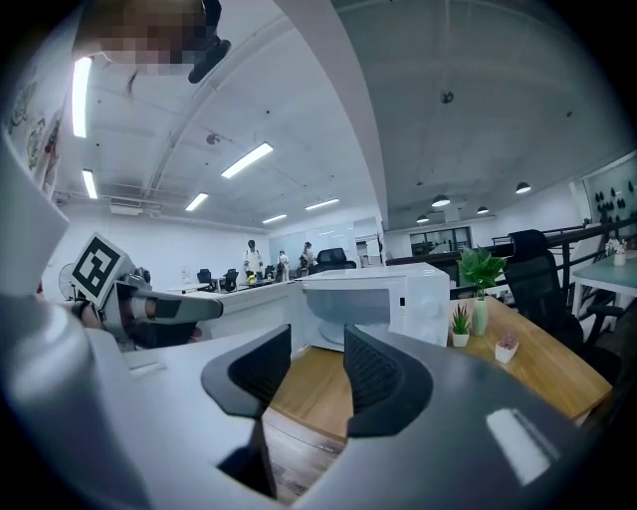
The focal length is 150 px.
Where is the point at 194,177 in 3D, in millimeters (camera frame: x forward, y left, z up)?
(2612, 2772, 1665)

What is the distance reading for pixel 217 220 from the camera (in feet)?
14.565

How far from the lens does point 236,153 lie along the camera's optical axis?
2.313 metres

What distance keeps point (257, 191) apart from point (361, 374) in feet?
14.323

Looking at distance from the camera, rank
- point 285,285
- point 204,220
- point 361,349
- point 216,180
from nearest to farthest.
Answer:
point 361,349
point 285,285
point 216,180
point 204,220

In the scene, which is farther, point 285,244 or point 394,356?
point 285,244

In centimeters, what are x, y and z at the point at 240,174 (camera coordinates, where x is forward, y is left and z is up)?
(293.3, 173.7, 172.5)

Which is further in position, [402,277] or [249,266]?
[249,266]

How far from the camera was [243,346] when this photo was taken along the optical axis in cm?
6.7

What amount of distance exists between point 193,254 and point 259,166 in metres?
3.490

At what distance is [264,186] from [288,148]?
1389 mm

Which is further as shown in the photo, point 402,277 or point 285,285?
point 285,285

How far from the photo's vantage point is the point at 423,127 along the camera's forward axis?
1616 millimetres

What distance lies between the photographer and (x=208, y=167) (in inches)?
96.87

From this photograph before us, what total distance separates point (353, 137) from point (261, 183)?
2.374 metres

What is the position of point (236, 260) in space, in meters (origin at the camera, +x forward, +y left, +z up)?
(4.971, 2.910, -0.304)

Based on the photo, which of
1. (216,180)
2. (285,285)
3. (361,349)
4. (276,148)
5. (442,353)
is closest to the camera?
(442,353)

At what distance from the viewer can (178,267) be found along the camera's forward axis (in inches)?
141.16

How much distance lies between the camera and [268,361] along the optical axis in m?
0.074

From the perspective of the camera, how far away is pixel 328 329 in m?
0.528

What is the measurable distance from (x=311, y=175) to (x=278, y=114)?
1714mm

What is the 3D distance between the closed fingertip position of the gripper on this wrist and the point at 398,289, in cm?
31.7

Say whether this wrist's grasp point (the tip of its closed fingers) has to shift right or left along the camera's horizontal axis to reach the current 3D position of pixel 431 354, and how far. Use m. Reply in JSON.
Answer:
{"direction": "right", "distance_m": 0.064}

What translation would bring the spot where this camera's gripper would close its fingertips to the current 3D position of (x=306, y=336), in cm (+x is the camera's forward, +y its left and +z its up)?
(38.0, 3.5, -24.2)

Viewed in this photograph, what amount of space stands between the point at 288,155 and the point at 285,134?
515 millimetres

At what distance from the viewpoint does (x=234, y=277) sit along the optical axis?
4.420m

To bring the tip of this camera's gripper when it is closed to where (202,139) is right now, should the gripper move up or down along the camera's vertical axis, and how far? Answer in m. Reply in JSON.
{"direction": "up", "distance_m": 1.922}
